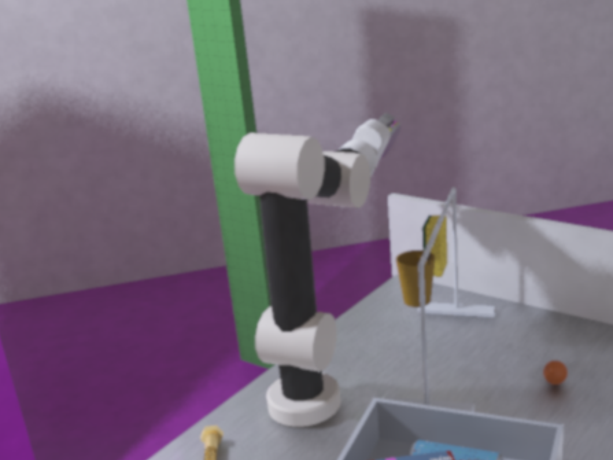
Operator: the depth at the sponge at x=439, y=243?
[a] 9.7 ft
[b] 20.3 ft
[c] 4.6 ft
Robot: [c]
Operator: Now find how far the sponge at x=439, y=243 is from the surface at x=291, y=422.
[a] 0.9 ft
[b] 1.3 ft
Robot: [b]
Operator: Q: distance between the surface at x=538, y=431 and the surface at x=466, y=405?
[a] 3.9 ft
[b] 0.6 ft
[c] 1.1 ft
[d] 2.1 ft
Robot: [b]
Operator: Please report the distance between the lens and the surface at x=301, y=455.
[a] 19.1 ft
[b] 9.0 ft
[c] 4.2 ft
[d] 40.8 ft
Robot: [c]
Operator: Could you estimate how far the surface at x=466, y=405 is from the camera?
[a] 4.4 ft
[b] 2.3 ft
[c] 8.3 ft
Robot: [a]
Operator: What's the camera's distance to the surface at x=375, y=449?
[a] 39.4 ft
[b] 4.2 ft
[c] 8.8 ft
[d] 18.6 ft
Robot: [b]
